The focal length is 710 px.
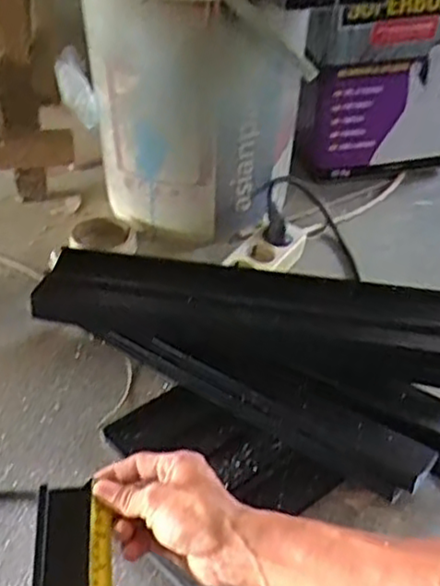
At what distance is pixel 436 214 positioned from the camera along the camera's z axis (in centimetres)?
107.1

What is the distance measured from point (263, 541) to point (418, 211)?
71.6 centimetres

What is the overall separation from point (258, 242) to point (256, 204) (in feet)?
0.324

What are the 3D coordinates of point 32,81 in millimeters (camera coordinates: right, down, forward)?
(-251, -283, 948)

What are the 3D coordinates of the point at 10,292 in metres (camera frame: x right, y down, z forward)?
(-0.265, -0.001, 0.884)

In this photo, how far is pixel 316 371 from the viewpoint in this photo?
703 mm

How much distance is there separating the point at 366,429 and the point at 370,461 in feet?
0.111

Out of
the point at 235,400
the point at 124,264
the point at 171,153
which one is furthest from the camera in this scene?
the point at 171,153

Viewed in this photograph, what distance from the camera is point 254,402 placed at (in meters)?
0.690

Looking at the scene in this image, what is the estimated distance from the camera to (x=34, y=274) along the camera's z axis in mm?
910

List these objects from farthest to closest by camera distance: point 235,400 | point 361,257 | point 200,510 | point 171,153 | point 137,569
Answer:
point 361,257 → point 171,153 → point 235,400 → point 137,569 → point 200,510

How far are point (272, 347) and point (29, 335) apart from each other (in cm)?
30.2

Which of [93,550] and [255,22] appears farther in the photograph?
[255,22]

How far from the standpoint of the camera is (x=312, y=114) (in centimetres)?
108.2

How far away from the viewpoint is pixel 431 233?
1.042 metres

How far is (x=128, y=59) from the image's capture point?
0.850 meters

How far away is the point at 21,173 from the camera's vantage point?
105.1 centimetres

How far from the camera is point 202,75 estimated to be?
2.813 ft

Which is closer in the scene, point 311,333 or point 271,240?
point 311,333

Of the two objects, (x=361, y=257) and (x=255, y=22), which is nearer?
(x=255, y=22)

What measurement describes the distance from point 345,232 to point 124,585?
24.59 inches

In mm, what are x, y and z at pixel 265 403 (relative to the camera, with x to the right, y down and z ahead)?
(44, 107, 686)

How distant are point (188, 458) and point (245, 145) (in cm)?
51.7
